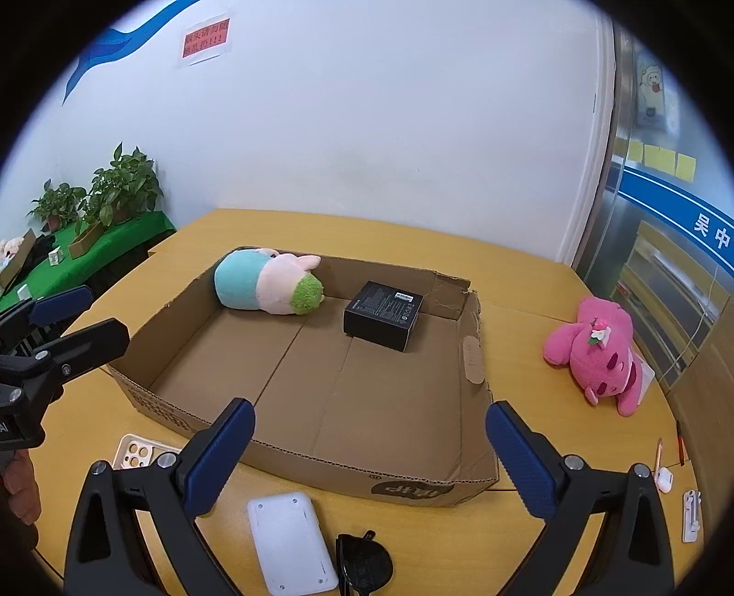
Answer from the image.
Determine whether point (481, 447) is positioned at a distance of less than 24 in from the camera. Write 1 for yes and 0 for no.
1
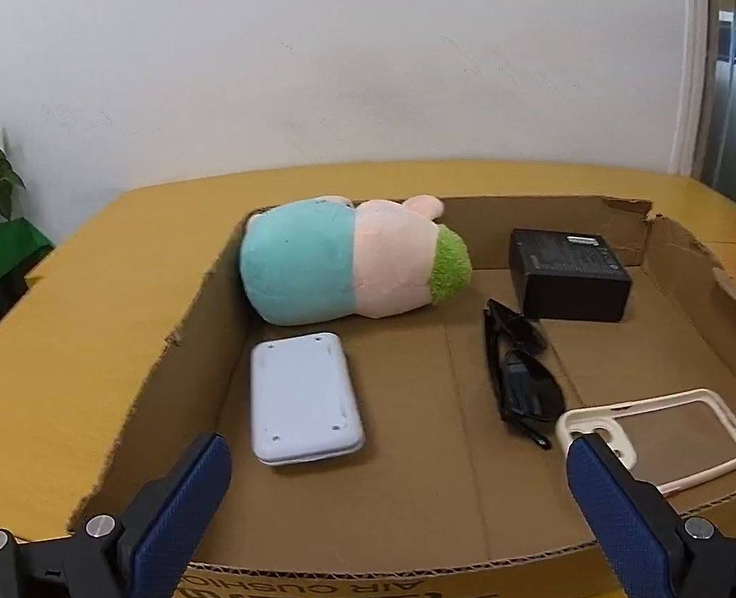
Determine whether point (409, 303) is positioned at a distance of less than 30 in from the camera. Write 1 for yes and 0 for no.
1
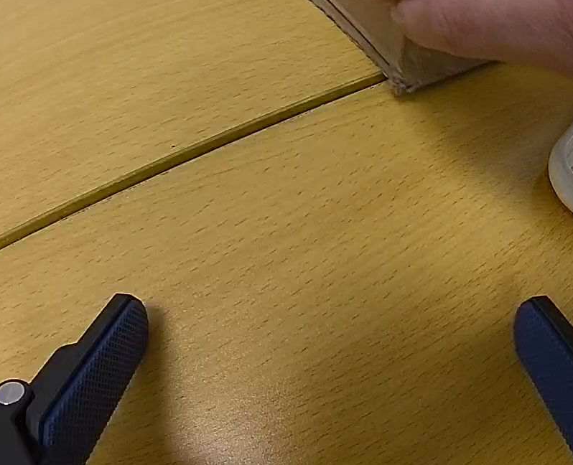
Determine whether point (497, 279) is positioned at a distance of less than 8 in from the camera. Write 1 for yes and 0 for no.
1
